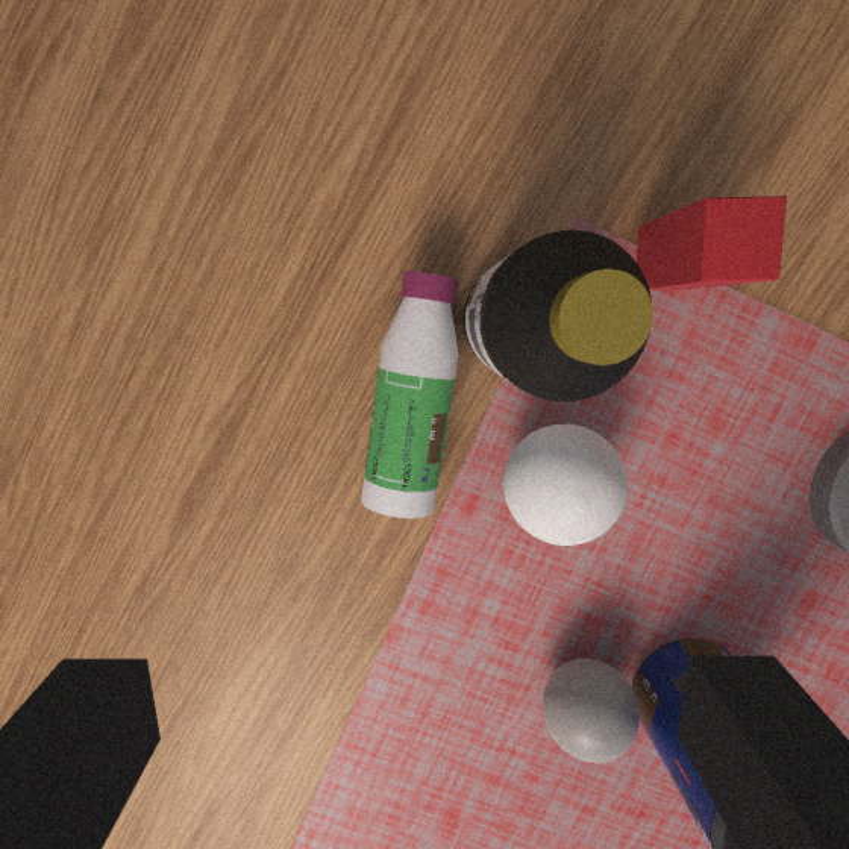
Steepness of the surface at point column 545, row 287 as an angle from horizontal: 55 deg
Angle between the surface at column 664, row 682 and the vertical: 0 deg
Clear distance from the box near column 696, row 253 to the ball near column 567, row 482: 82 millimetres
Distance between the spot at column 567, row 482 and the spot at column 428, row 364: 92 millimetres
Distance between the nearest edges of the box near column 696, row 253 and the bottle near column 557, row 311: 34 millimetres
